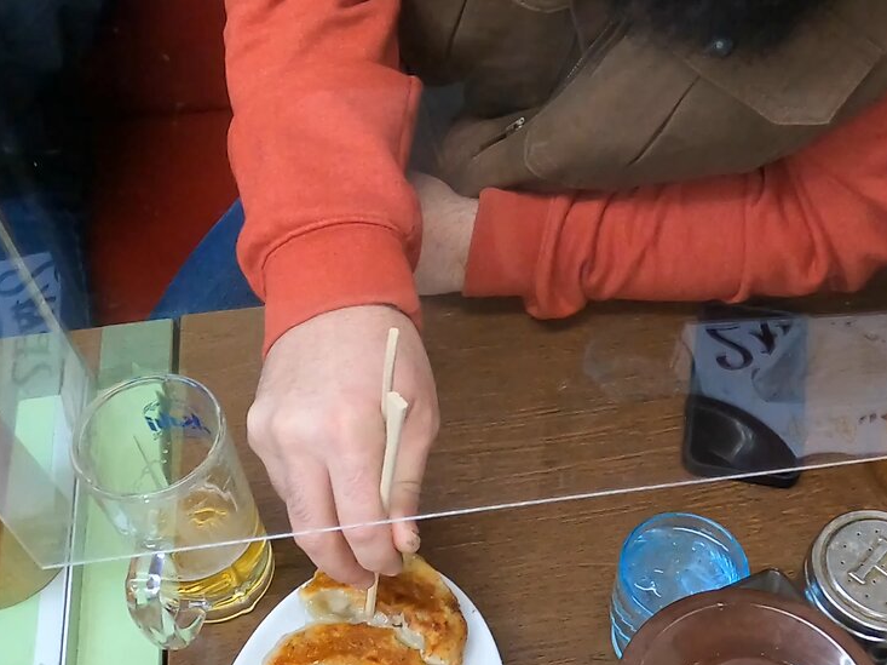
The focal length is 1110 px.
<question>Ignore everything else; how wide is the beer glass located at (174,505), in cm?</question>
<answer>7.4 cm</answer>
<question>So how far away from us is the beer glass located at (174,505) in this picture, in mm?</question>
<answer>577 mm</answer>
